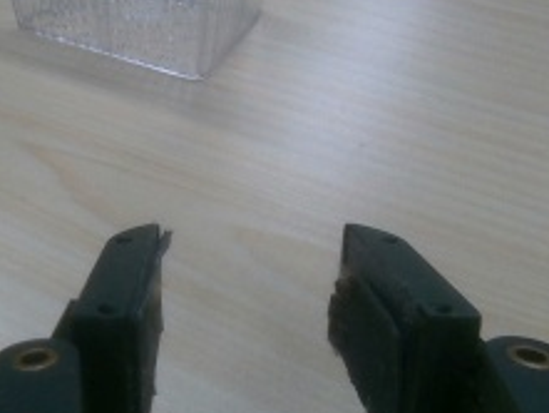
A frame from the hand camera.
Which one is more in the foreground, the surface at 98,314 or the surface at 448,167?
the surface at 98,314
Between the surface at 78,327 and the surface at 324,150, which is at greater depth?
the surface at 324,150
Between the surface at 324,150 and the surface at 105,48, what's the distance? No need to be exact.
0.11 m
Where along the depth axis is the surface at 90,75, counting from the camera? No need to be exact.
0.23 m
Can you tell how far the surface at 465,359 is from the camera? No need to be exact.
0.07 m
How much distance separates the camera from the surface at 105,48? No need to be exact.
0.24 m
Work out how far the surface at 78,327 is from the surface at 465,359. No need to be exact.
0.05 m
